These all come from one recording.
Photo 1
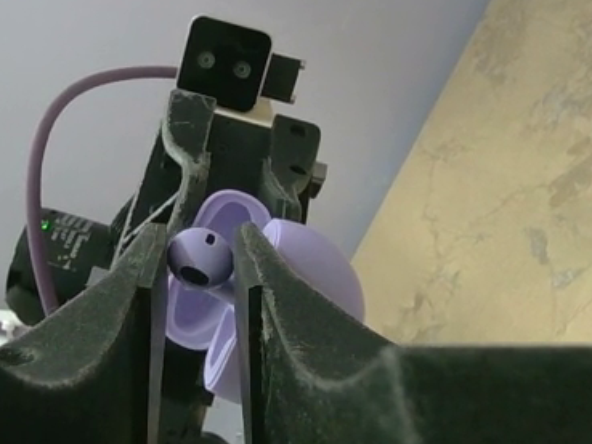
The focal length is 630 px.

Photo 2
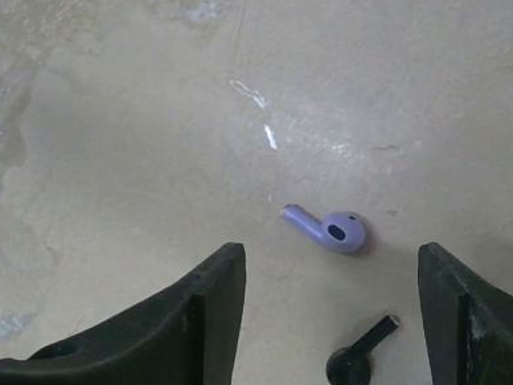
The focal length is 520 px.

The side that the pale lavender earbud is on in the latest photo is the right.
